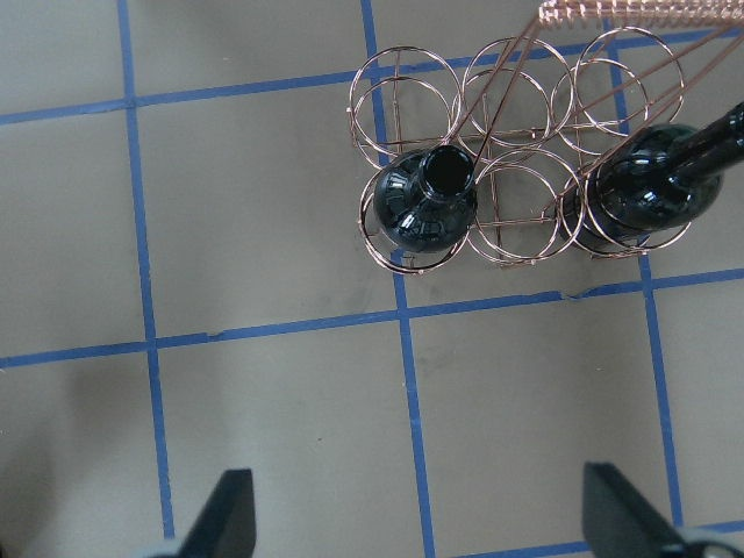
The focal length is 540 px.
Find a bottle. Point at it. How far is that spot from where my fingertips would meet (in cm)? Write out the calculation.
Where the fingertips would meet: pixel (414, 473), depth ≈ 16.0 cm
Bottle: pixel (424, 191), depth ≈ 27.6 cm
Forward = object depth − fingertip depth = 27.6 − 16.0 = 11.6 cm
Right of the fingertips ≈ 1.4 cm
Down from the fingertips ≈ -10.3 cm
Straight-line distance = √(forward² + right² + down²) = √(11.6² + 1.4² + (-10.3)²) = 15.6 cm
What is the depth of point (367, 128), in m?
0.530
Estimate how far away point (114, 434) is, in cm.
51.9
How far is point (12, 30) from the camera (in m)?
0.534
